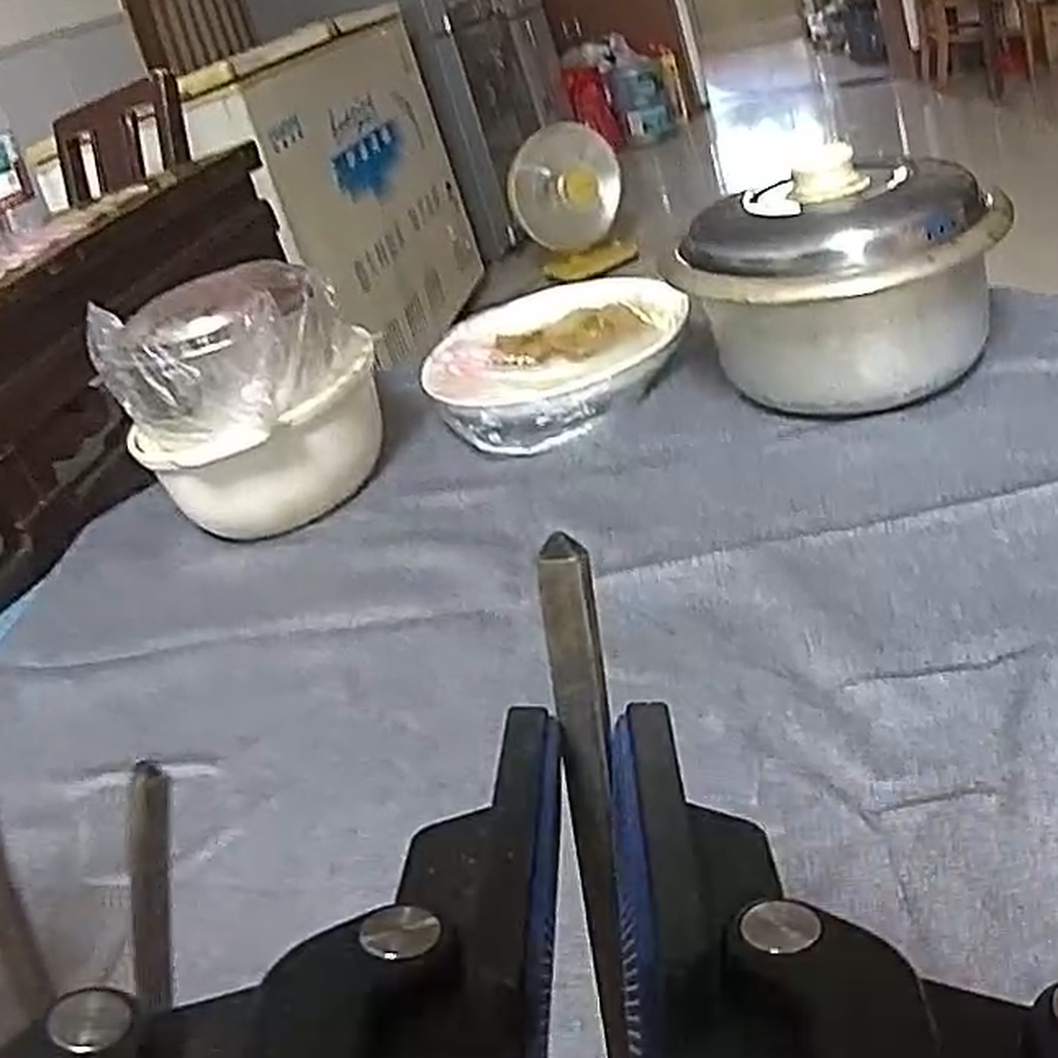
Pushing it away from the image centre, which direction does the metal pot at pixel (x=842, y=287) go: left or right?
Right

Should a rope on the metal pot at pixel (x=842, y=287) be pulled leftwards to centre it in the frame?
Yes

